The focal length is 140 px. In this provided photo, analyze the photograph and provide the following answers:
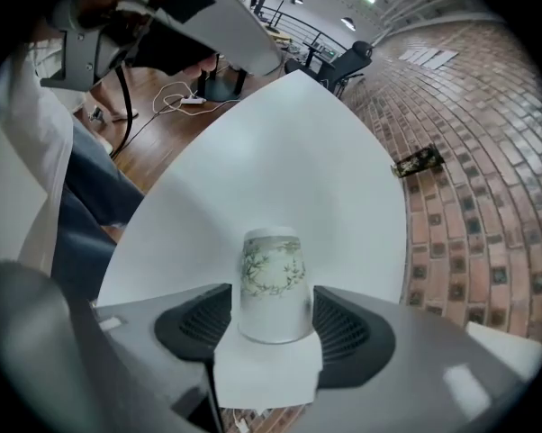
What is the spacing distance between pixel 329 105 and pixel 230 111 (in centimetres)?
32.6

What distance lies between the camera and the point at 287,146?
217 millimetres

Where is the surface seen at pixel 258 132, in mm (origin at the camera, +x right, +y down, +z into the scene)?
(-20, -136, 200)

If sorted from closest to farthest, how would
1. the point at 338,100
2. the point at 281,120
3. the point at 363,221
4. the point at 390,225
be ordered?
the point at 281,120 → the point at 363,221 → the point at 390,225 → the point at 338,100

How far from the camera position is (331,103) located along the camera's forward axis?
0.342 meters

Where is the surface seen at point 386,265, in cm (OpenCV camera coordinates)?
(29.3, 12.2, 27.1)

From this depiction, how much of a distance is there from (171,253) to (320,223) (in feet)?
0.677

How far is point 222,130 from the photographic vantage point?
0.176 metres

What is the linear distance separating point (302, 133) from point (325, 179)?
0.103 metres

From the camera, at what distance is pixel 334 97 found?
369mm

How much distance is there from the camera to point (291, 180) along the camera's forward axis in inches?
8.04

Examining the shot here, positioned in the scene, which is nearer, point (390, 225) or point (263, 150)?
point (263, 150)

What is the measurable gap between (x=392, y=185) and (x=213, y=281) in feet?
1.929

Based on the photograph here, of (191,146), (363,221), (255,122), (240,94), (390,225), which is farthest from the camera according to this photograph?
(240,94)

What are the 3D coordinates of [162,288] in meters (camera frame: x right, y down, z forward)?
(-0.117, 0.078, 0.112)

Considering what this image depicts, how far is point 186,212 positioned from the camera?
139 mm

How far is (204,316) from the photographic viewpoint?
0.071 metres

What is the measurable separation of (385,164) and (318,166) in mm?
395

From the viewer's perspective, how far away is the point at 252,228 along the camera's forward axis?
0.542 feet

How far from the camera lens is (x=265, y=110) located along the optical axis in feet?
0.712

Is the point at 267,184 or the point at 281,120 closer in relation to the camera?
the point at 267,184

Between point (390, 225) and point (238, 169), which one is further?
point (390, 225)

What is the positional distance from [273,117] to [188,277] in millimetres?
284
